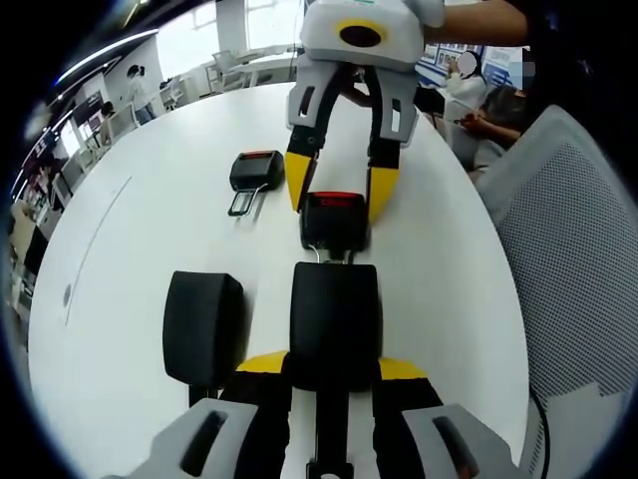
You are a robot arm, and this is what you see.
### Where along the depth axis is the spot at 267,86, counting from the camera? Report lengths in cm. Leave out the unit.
45.5

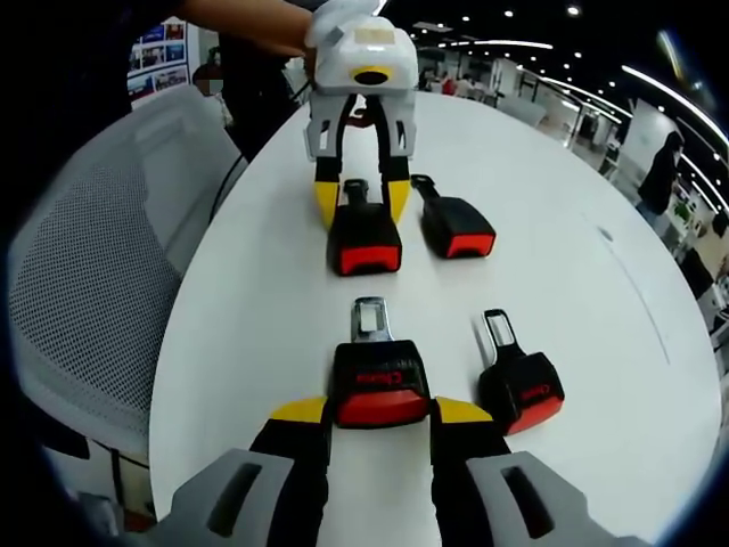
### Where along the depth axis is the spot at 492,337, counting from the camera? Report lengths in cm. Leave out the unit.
16.0

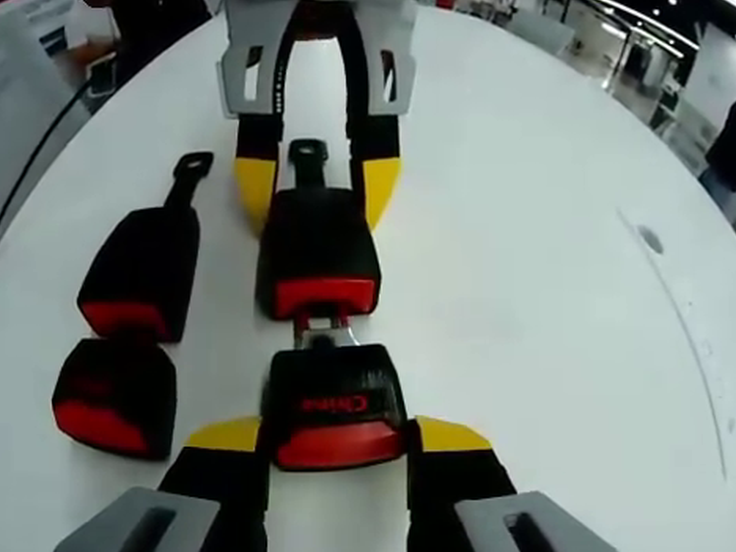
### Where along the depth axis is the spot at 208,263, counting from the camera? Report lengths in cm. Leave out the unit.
16.8

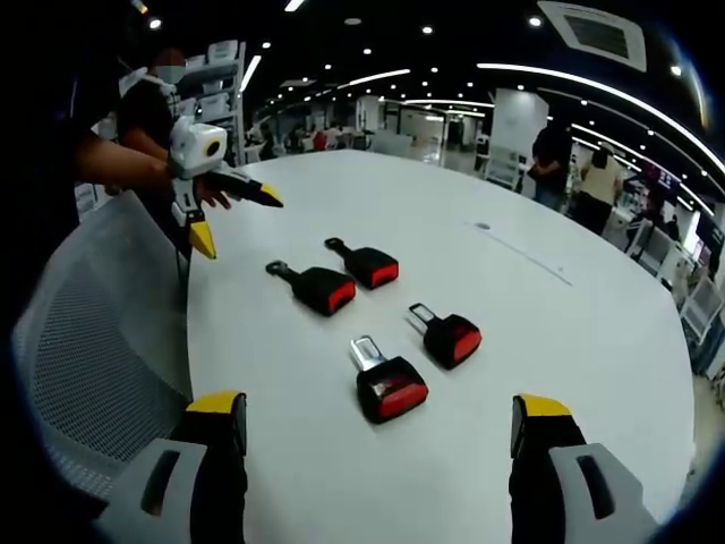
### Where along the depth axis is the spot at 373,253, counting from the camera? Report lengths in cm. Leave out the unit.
33.4

